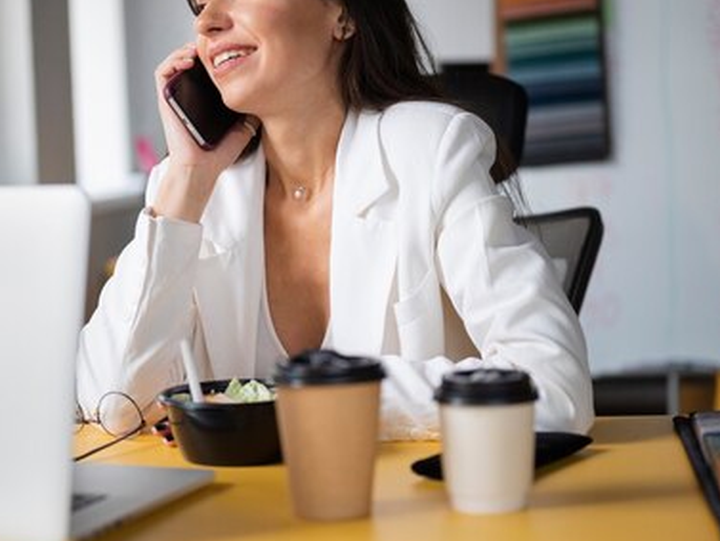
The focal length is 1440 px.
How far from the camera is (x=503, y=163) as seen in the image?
2.13 meters

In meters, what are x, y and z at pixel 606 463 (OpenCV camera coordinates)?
(0.22, 0.17, 1.27)

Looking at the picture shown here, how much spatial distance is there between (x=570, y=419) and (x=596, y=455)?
9 cm

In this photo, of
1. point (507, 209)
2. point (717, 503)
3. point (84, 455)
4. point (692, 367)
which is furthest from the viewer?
point (692, 367)

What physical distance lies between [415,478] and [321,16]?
3.22 feet

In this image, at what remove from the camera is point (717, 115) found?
4190 mm

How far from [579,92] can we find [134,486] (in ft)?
10.8

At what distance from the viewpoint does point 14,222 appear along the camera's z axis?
96cm

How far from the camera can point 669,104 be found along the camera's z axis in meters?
4.22

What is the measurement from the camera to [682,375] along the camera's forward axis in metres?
4.39

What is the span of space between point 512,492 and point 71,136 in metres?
3.15

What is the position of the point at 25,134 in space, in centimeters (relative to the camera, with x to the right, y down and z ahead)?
(-89, -36, 381)

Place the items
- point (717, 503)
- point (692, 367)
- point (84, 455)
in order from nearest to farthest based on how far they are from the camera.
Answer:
point (717, 503) < point (84, 455) < point (692, 367)

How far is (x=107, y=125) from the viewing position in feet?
17.5

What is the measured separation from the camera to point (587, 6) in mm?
4240

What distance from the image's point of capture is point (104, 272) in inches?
168

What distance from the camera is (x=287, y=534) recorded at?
1.03m

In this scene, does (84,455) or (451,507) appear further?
(84,455)

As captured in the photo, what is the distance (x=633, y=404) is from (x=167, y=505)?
3.30 m

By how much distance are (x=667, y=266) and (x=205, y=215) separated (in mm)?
2506

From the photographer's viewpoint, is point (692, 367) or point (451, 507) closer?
point (451, 507)

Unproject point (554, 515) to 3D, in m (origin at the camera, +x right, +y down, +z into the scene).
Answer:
(0.14, 0.18, 1.07)

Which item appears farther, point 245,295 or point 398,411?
point 245,295
